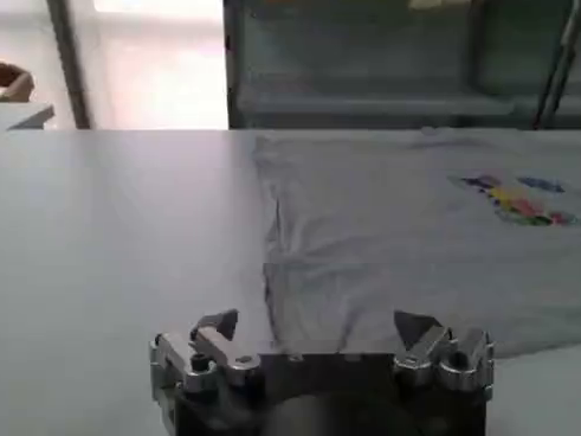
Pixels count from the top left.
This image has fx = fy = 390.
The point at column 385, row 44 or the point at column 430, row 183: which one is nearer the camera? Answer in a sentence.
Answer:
That would be the point at column 430, row 183.
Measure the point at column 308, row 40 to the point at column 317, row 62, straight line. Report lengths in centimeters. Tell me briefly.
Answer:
Approximately 8.3 centimetres.
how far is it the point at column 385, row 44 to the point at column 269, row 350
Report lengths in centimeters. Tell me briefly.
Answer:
Somewhere around 147.8 centimetres.
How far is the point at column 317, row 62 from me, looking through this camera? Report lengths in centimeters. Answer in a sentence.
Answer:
The camera is 148.3 centimetres from the point at column 317, row 62.
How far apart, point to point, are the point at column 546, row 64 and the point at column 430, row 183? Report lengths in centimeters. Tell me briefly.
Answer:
Straight line: 96.4 centimetres.
